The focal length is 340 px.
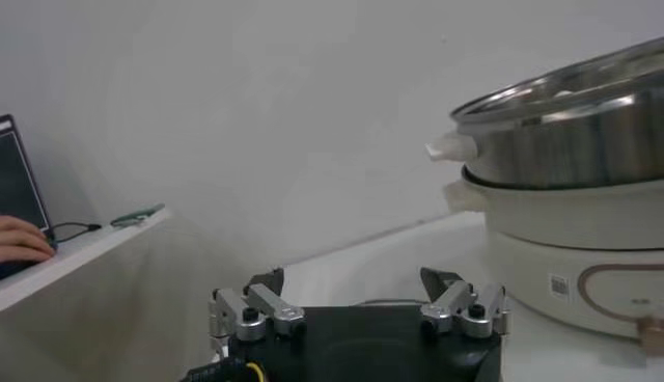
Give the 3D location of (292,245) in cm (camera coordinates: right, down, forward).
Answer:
(-8.7, 10.6, 74.7)

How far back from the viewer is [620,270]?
26.4 cm

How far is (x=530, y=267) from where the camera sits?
32.2 centimetres

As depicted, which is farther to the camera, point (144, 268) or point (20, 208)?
point (144, 268)

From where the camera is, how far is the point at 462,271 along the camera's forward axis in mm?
488

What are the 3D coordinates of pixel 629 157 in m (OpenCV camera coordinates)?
(0.208, -0.027, 0.237)

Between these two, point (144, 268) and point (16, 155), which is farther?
point (144, 268)

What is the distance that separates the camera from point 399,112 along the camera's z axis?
660 millimetres

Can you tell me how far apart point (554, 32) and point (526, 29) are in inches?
1.91

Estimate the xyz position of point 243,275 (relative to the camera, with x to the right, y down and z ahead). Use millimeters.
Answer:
(-201, 178, 774)

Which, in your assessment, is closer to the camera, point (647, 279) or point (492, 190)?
point (647, 279)

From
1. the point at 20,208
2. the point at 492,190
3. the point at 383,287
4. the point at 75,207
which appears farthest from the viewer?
the point at 75,207

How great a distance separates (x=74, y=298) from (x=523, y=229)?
0.97 m

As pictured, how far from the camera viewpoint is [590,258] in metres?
0.28

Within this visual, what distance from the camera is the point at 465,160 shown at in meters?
0.35

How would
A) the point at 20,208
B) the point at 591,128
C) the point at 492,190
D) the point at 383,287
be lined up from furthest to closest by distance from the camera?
1. the point at 20,208
2. the point at 383,287
3. the point at 492,190
4. the point at 591,128

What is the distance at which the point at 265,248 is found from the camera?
0.75m

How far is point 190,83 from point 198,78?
0.02 metres

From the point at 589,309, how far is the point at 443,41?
505 mm

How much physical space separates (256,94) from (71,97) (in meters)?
0.39

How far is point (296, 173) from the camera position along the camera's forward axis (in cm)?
70.6

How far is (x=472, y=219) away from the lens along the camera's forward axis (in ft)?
2.12

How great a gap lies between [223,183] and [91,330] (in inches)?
20.66
